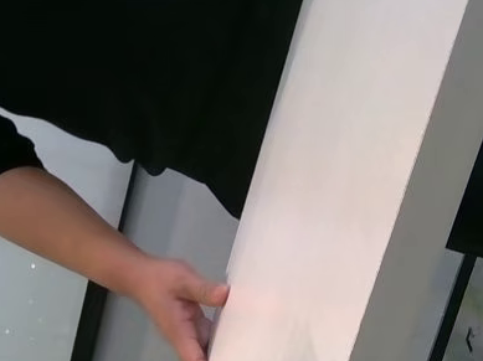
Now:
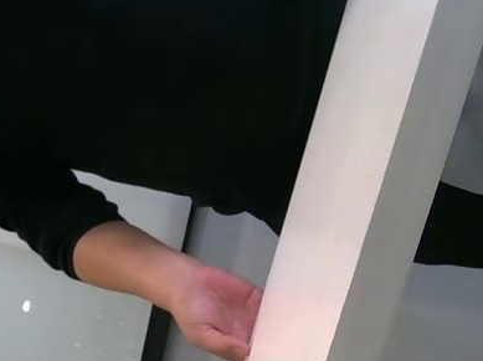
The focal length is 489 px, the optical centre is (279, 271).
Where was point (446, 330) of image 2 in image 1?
hidden
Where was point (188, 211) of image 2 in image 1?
[127, 179]
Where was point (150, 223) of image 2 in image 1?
[89, 190]
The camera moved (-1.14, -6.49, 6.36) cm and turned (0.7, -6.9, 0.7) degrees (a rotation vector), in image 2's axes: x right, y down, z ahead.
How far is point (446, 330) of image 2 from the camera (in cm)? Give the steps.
Match in image 1: hidden, so can't triangulate
Depth by eye ≈ 132.7 cm
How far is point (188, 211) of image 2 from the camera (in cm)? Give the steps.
Match in image 1: (127, 179)
Lens distortion: small
Without the rotation = (127, 179) rotated by (-0.7, 6.9, -0.7) degrees = (189, 189)
Shift in y = 189 − 211 = -22 px
Pixels from centre = 189 − 271 = -82 px
Depth = (focal length × move down − pixels from centre × move ahead) / shift = (489 × (-6.49) − (-82) × 6.36) / (-22) = (-3173.61 − (-521.52)) / (-22) = -2652.09 / (-22) = 120.5 cm
